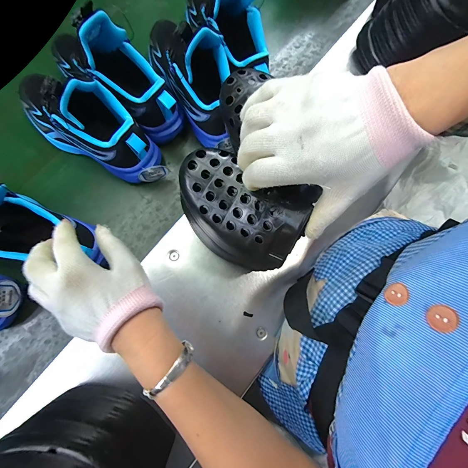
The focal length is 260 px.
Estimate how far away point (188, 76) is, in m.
0.36
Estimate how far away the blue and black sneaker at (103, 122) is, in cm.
39.1
